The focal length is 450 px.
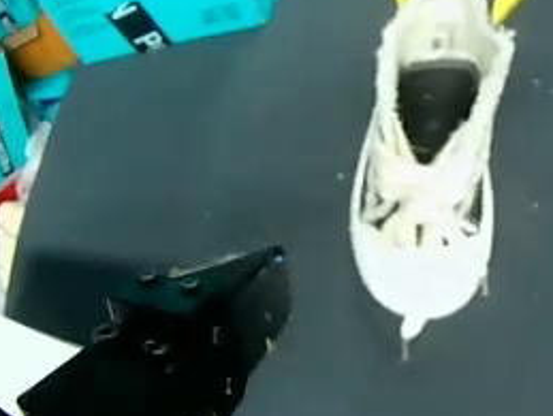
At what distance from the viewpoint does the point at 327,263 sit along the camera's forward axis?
1.108 feet

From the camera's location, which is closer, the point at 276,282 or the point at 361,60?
the point at 276,282

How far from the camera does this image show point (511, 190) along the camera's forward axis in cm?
30.2

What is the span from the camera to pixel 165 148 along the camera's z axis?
1.472ft

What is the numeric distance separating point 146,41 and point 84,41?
96 mm

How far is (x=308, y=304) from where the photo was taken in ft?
1.087

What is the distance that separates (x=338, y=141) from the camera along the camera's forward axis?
0.377 metres

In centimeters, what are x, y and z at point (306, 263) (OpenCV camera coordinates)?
(2.1, 4.2, 34.4)

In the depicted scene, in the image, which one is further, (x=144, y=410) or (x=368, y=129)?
(x=368, y=129)

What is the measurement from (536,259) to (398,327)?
0.358 feet

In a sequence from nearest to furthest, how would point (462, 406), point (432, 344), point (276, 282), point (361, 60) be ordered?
point (276, 282) → point (462, 406) → point (432, 344) → point (361, 60)

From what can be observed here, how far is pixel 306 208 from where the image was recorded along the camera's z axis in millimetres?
363

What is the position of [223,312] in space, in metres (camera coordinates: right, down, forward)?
(-0.012, 0.021, 0.091)

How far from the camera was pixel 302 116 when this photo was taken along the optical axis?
0.401m

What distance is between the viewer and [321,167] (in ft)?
1.220

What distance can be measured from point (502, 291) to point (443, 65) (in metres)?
0.166

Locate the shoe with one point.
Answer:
(432,137)

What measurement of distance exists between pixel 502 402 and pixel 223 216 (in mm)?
258
